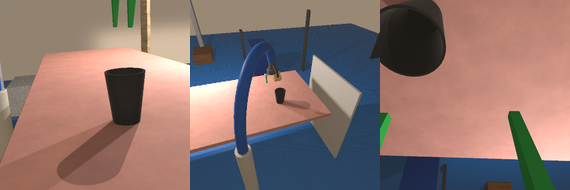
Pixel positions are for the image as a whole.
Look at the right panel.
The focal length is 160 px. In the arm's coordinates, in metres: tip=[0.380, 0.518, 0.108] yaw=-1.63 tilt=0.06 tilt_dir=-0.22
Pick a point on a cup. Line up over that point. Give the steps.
Cup: pixel (408, 37)
Spot straight below the gripper: (454, 26)
Offset right in the image ~ -0.069 m
Offset up in the image ~ -0.004 m
Image right, in the arm's axes = (cos(yaw), sin(yaw)) = (cos(-1.63), sin(-1.63)) = (-0.059, -0.998)
Image up, in the arm's axes = (-sin(yaw), cos(yaw)) = (0.998, -0.059)
Move = offset right * image right + offset up * image up = -0.069 * (-0.059, -0.998) + (-0.004) * (0.998, -0.059) = (0.000, 0.069) m
Target = tip + move = (0.380, 0.518) + (0.000, 0.069) = (0.380, 0.587) m
Distance to move = sqrt(0.000**2 + 0.069**2) = 0.069 m
Lined up already (within 0.02 m)? 0.069 >= 0.02, so no
